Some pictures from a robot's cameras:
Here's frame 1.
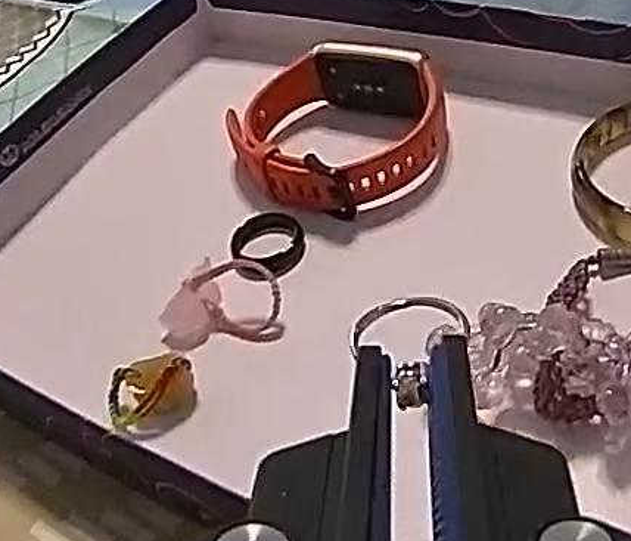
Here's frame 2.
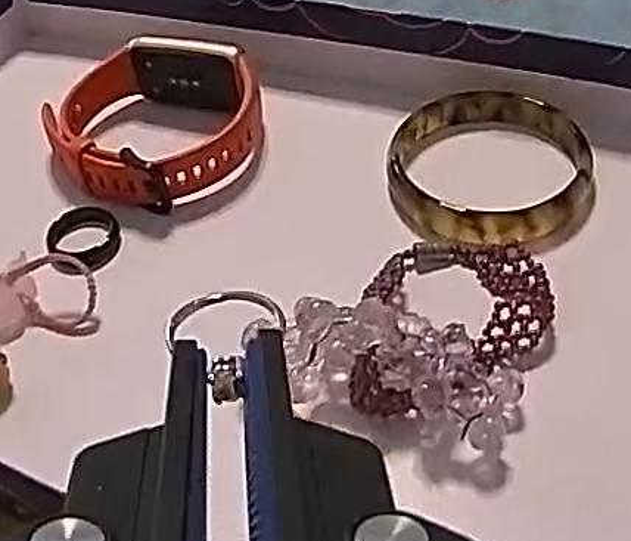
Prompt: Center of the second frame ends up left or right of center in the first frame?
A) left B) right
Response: B

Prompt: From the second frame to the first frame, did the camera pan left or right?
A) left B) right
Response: A

